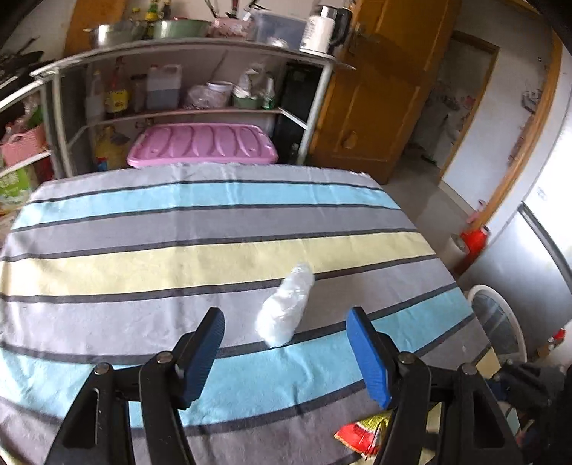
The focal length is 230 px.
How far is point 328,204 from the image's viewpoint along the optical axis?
0.296m

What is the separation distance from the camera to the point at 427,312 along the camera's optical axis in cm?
20.2

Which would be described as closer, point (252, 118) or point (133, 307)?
point (133, 307)

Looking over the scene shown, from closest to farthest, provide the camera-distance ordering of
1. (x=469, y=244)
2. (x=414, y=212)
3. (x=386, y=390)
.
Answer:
1. (x=386, y=390)
2. (x=469, y=244)
3. (x=414, y=212)

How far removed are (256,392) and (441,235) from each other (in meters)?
1.707

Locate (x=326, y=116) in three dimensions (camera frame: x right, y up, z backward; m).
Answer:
(0.199, 0.577, -1.036)

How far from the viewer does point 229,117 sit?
1015 mm

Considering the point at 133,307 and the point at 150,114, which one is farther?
the point at 150,114

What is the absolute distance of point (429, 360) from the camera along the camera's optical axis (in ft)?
0.525

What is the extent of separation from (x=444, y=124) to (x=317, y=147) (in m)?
3.079

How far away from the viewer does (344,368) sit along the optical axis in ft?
0.480

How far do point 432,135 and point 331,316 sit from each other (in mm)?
3767

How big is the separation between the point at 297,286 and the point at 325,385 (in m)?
0.076

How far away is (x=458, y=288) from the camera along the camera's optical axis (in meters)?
0.243

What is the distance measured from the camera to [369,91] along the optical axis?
998 millimetres

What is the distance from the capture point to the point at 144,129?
2.767ft

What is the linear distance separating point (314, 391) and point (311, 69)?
1.363 m

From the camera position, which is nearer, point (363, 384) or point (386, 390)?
point (386, 390)

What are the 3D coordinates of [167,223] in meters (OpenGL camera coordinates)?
(-0.116, 0.010, -0.208)

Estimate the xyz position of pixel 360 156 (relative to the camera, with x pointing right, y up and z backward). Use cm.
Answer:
(45.4, 47.0, -132.2)

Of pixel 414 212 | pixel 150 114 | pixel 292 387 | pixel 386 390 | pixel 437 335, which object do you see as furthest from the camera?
pixel 414 212

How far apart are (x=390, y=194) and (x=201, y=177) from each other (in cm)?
158.7

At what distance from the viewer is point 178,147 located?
71.7 cm
